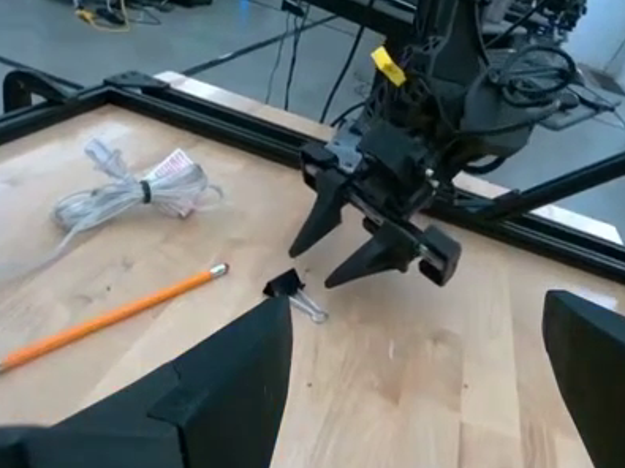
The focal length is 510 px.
To push the orange pencil at (71,334) toward the black binder clip at (290,280), which side of the orange pencil at (71,334) does my hand go on, left or right, from the camera's view?
A) right
B) left
-> B) left
If the orange pencil at (71,334) and the black binder clip at (290,280) swapped places, would the orange pencil at (71,334) end up farther left in the picture?
A) no
B) yes
-> A) no
